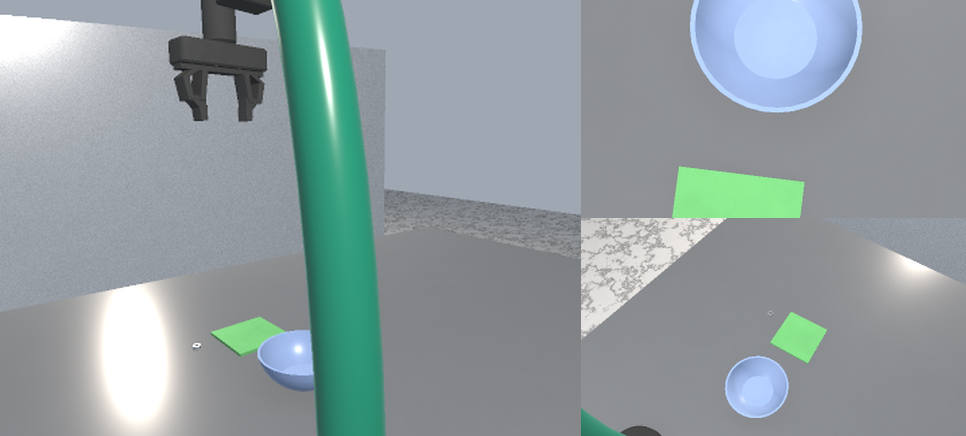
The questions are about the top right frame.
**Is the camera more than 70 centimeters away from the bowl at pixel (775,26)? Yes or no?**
no

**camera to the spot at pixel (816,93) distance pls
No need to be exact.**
Estimated at 15 inches.

